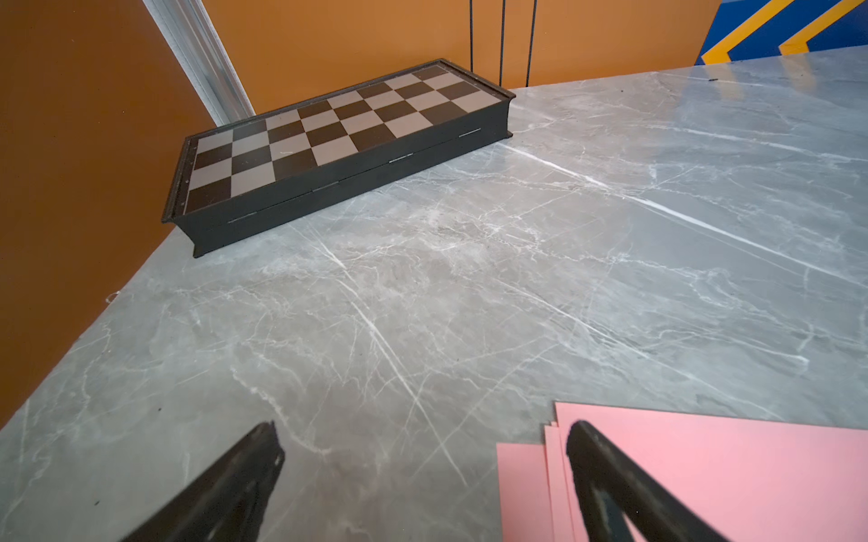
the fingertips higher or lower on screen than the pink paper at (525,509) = higher
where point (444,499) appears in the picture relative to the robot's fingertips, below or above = below
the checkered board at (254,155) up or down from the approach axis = up
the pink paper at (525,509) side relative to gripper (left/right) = right
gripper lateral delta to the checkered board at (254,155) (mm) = 155 left
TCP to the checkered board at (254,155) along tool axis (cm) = 23.0
